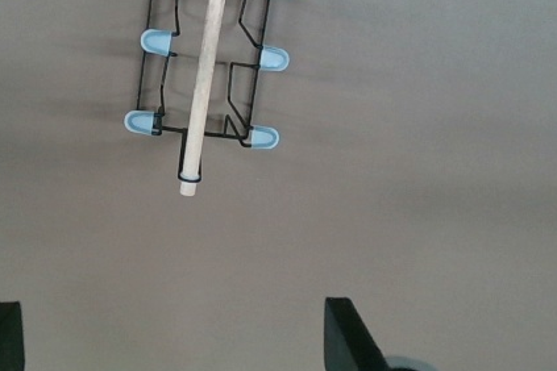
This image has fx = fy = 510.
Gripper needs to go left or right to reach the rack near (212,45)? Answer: right
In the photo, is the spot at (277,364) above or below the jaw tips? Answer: below
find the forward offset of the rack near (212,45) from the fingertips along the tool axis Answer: 0.304 m
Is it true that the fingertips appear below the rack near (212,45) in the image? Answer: yes
